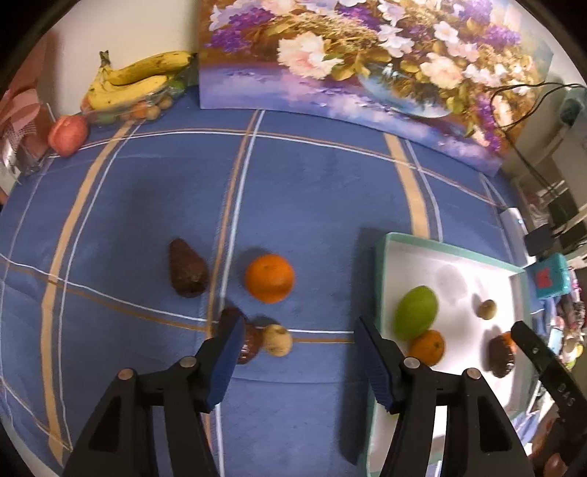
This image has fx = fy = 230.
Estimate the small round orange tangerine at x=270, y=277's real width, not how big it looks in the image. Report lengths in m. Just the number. 0.038
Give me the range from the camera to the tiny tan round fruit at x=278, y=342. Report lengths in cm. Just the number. 16.1
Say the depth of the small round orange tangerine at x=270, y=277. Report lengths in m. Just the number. 0.167
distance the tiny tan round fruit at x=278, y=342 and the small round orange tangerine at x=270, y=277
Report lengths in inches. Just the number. 1.9
